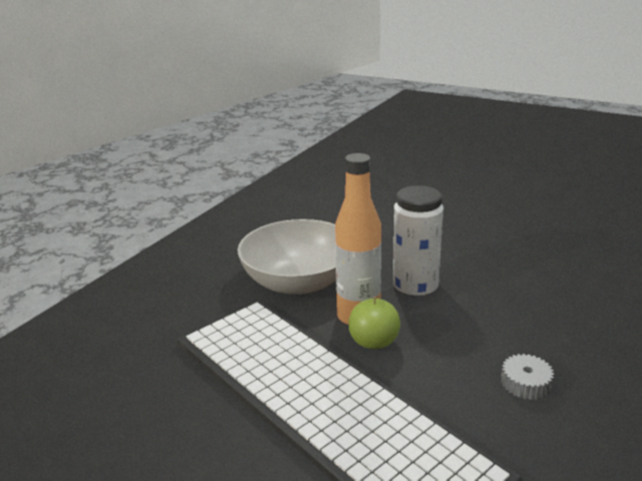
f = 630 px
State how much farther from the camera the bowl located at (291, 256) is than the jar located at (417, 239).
about 146mm
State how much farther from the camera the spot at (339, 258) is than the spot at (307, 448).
about 174mm
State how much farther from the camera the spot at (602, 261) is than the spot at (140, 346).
about 148mm
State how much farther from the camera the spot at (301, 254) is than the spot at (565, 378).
about 266mm
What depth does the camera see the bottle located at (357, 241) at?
about 797mm
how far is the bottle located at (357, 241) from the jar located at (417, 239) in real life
about 112mm
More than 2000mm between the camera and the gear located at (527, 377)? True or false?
false
